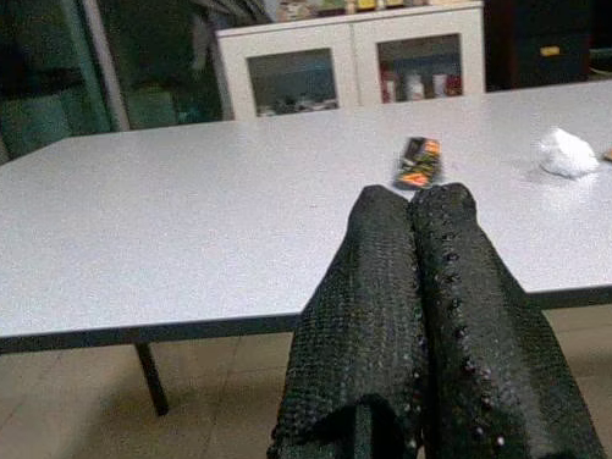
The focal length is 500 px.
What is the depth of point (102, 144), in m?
0.924
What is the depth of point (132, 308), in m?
0.388
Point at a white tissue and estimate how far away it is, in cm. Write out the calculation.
Location: (567, 155)
Opposite edges: (538, 143), (595, 169)
Apparent size = √((595 − 538)² + (169 − 143)²) = 63 px
Real size ≈ 6.9 cm
Depth = focal length × real size ÷ apparent size = 500 × 6.9 ÷ 63 = 54.8 cm
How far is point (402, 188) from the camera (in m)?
0.550
